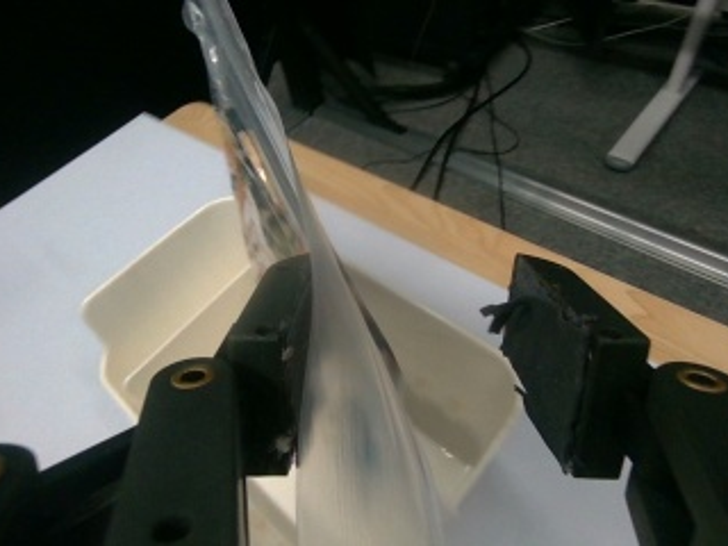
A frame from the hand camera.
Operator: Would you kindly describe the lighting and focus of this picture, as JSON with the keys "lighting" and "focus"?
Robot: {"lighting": "dim, with a very dark area at the top left", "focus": "somewhat soft and grainy"}
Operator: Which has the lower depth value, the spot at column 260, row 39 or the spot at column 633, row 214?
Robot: the spot at column 633, row 214
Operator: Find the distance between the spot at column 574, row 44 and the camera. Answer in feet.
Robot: around 5.6 ft
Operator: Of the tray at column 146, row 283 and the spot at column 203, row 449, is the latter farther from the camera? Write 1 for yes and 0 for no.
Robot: 0
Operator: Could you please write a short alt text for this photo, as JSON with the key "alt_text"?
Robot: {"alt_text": "Black gripper jaws near a translucent plastic item above a cream tray on a table"}
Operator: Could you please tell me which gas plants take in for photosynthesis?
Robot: Carbon dioxide.
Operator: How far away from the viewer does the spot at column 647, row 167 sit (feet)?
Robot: around 4.3 ft
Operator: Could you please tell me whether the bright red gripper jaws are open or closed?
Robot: The jaws are black, and they're open.
